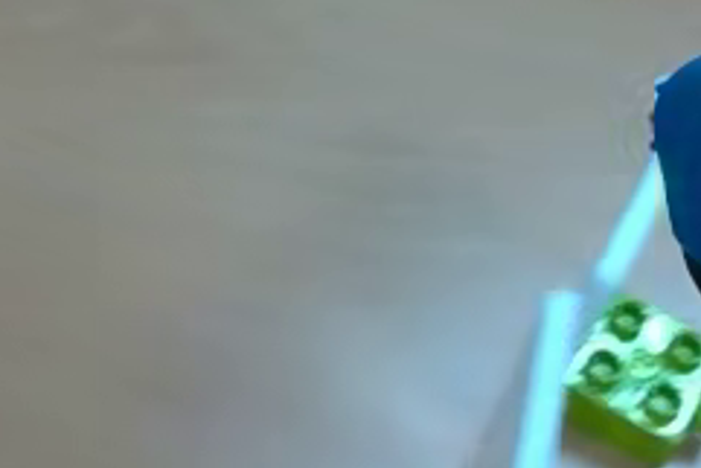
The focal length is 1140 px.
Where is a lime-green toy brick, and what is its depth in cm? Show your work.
Position in the image: (641, 393)
Edge pixels: (620, 448), (683, 323)
Size in the image = √((683 − 620)² + (448 − 323)²) = 140 px
Actual size ≈ 3.7 cm
Depth = focal length × actual size / size in the image = 1140 × 3.7 / 140 = 30.1 cm
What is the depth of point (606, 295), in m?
0.325
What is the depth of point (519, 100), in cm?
37.0
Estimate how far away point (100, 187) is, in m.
0.347
